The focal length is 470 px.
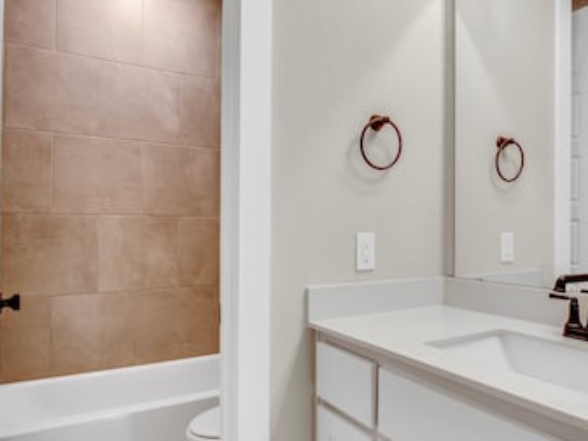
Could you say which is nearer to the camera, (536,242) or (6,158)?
(536,242)

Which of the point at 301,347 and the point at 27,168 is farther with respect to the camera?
the point at 27,168

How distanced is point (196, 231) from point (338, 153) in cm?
173

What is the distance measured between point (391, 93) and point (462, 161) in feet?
1.16

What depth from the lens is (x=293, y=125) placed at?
53.7 inches

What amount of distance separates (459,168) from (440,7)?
59 cm

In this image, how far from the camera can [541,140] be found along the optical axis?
54.0 inches

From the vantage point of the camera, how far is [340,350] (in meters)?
1.26

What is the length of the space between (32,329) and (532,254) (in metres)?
2.42

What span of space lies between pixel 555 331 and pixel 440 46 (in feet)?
3.44

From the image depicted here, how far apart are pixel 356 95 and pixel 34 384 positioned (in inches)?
86.1

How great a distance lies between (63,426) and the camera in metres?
2.08

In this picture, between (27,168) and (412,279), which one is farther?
(27,168)

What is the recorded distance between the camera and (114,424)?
216 centimetres

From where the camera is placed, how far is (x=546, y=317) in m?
1.26

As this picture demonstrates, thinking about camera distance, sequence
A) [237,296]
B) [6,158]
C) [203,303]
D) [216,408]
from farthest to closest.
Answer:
[203,303], [6,158], [216,408], [237,296]

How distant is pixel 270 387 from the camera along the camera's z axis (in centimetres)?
134

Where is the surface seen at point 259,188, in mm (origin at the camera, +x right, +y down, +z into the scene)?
(-85, -88, 1310)

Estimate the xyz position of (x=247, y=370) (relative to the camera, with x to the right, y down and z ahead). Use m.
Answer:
(-0.12, 0.41, 1.30)

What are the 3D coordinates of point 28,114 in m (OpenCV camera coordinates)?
(-1.32, -0.53, 2.56)

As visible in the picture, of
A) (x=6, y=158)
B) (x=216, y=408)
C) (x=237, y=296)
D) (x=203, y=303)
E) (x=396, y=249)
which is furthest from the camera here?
(x=203, y=303)

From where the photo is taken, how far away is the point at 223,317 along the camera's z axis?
1.34 m

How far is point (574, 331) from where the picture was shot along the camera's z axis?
1.10m
